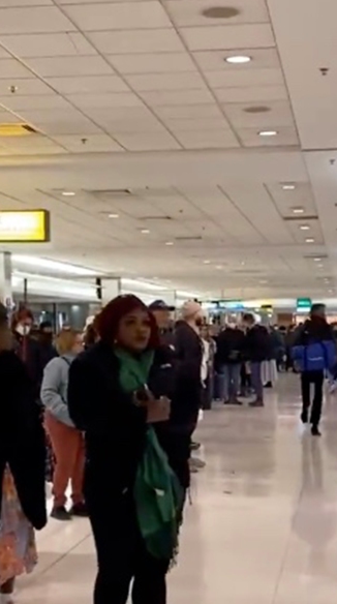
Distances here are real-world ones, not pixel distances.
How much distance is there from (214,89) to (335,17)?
2502mm

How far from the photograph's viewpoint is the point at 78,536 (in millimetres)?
7936

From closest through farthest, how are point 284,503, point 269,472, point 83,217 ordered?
point 284,503
point 269,472
point 83,217

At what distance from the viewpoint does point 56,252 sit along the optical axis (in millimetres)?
26738

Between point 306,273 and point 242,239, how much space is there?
43.9ft

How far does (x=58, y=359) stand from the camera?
8.66m

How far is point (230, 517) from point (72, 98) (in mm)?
4077

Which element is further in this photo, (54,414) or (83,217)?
(83,217)

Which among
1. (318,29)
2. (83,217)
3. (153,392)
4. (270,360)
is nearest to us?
(153,392)

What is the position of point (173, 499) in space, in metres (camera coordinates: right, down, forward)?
(0.02, 0.82, 4.55)

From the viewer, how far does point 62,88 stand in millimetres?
9698

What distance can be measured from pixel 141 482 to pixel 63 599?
184 cm

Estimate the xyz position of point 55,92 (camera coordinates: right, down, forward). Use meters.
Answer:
(-1.00, -1.85, 9.87)

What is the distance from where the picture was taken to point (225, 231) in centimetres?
2138

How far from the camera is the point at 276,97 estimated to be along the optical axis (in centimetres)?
1013

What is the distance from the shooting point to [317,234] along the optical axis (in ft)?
73.6

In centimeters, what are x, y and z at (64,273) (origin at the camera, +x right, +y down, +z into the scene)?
(-324, -88, 3438)

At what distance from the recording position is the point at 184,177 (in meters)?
14.2

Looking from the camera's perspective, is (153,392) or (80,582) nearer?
(153,392)

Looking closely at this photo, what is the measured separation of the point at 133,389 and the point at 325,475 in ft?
22.0

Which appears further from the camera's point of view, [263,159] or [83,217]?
[83,217]

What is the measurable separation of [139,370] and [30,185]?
10.6m

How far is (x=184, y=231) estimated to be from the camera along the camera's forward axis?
70.0ft
